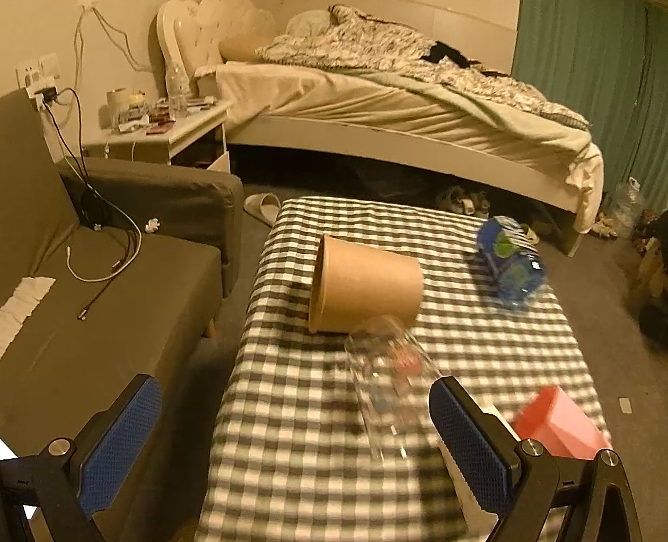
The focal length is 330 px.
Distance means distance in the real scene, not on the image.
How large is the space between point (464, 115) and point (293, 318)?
1.234 m

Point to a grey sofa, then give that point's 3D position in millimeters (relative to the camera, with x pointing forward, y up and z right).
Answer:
(15, 267), at (501, 20, -754)

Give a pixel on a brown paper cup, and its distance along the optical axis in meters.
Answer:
(362, 291), 0.257 meters

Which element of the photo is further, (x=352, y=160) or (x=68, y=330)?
(x=352, y=160)

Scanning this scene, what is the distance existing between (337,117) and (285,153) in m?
0.490

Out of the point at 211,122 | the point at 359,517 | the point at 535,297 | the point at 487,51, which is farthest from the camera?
the point at 487,51

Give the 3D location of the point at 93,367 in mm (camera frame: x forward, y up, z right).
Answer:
(430, -165, -409)

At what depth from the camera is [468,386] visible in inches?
10.78

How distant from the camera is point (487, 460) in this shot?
0.231 ft

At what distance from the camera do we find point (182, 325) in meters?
0.582

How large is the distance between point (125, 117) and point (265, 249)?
867mm

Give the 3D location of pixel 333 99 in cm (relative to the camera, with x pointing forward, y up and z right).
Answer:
(120.1, 69.9, 1.4)

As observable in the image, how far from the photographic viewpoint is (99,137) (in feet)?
2.711

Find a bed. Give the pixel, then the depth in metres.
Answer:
(386,98), 1.170 metres

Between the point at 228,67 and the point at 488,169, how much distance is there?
1212 millimetres

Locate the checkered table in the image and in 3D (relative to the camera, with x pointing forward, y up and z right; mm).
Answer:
(307,479), at (200, -150, -15)

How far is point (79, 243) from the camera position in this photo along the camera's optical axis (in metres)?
0.650

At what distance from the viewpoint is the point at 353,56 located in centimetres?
119.1

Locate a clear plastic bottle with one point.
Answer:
(386, 384)

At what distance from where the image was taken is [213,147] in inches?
47.92

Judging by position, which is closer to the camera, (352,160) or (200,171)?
(200,171)

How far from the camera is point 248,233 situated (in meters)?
1.253
